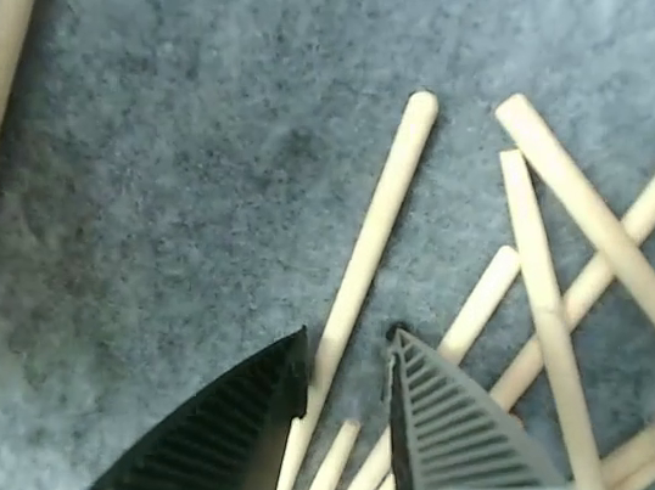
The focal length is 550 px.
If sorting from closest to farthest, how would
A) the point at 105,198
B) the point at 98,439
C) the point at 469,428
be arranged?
1. the point at 469,428
2. the point at 105,198
3. the point at 98,439

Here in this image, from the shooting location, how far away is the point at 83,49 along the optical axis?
104mm

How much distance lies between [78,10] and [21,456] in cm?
11.0

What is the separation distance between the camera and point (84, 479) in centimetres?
14.1

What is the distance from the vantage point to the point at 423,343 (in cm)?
11.2

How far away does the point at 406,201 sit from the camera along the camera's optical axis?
0.108m

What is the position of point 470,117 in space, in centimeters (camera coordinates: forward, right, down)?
(10.1, 2.6, -2.3)

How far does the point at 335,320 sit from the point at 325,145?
3.6 cm

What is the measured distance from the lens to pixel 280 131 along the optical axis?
0.346 feet

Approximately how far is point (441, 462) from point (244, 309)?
0.054 m

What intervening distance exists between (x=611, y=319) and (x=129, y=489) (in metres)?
0.095

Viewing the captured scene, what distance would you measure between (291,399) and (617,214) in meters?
0.074

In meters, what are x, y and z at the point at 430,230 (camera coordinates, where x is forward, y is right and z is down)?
(0.109, 0.021, -0.003)

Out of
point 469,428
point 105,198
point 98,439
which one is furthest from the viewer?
point 98,439

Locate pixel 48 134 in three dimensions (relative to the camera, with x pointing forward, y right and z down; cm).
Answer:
(11.1, -5.6, -2.2)

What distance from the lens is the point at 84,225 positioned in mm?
117

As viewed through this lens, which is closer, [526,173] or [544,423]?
[526,173]

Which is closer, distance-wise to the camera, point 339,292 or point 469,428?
point 469,428

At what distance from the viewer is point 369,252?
109 millimetres

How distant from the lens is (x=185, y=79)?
0.342 ft

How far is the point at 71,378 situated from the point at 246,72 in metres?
0.083

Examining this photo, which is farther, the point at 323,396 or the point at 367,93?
the point at 323,396

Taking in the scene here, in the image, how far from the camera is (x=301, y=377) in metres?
0.116
